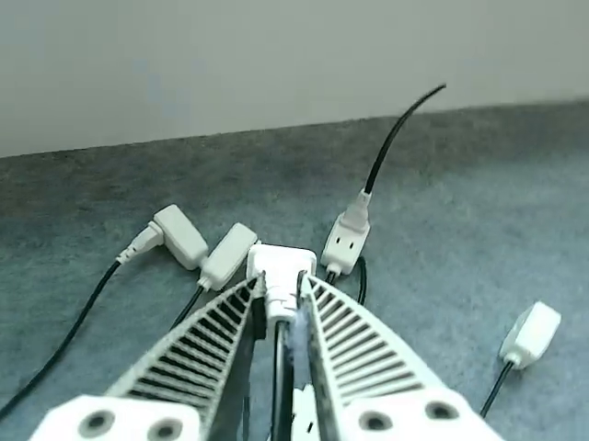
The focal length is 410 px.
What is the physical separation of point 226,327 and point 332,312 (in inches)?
1.14

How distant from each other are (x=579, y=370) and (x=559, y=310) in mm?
51

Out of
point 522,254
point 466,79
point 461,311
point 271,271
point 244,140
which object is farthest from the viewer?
point 466,79

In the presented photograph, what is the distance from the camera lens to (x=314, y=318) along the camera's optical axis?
11.2 cm

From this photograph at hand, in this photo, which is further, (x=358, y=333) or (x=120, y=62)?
(x=120, y=62)

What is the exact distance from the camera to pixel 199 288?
11.75 inches

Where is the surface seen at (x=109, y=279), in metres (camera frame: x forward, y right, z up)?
(0.321, -0.142, -0.045)

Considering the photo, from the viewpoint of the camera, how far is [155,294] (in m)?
0.32

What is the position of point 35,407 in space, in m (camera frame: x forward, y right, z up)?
(0.264, -0.165, -0.118)

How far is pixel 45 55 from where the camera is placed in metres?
0.33

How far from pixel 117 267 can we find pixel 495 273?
32.2 cm

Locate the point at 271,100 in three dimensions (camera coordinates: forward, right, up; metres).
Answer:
(0.426, -0.024, 0.124)

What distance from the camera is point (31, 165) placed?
37.8cm

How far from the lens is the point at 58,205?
14.02 inches

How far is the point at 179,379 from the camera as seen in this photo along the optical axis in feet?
0.29

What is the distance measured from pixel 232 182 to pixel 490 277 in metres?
0.25

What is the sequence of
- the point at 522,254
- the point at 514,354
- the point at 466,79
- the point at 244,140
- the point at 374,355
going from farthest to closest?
the point at 466,79, the point at 244,140, the point at 522,254, the point at 514,354, the point at 374,355

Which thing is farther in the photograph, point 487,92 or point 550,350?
point 487,92

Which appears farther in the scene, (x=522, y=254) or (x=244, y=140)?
(x=244, y=140)

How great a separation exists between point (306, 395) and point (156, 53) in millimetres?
295

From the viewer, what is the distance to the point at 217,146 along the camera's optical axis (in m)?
0.42

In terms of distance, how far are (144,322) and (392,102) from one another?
355mm

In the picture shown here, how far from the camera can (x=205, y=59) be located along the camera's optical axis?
0.37 metres
